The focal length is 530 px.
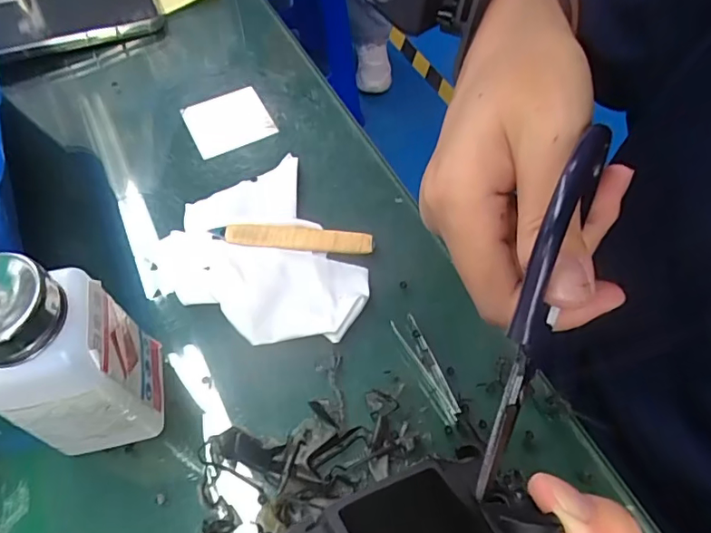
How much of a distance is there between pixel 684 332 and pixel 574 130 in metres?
0.160

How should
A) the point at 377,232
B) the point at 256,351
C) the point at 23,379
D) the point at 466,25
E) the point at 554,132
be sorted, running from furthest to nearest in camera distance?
1. the point at 377,232
2. the point at 256,351
3. the point at 466,25
4. the point at 23,379
5. the point at 554,132

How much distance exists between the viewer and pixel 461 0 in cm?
22.2

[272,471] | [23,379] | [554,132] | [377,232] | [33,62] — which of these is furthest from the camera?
[33,62]

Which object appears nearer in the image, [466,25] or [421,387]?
[466,25]

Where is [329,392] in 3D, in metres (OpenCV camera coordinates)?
(-0.015, 0.072, 0.303)

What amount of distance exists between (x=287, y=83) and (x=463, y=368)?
273 millimetres

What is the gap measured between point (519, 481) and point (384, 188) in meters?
0.214

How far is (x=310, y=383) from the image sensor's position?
30.5 centimetres

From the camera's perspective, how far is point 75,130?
0.667 meters

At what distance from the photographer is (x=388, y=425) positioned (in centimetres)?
29.4

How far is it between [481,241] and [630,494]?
0.198 meters

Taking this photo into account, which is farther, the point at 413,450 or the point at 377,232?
the point at 377,232

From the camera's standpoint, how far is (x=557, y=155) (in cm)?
15.2

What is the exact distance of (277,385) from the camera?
0.304 metres

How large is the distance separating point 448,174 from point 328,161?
24.3cm

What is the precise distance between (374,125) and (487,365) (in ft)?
4.040

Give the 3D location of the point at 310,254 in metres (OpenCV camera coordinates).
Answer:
(-0.030, -0.008, 0.351)

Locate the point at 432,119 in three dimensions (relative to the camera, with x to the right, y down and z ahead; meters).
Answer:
(0.190, -0.366, 1.317)

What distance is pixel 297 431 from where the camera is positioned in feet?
0.935

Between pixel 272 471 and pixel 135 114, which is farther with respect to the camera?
pixel 135 114

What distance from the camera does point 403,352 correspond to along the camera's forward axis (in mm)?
316

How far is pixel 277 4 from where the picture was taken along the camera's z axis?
1333 millimetres
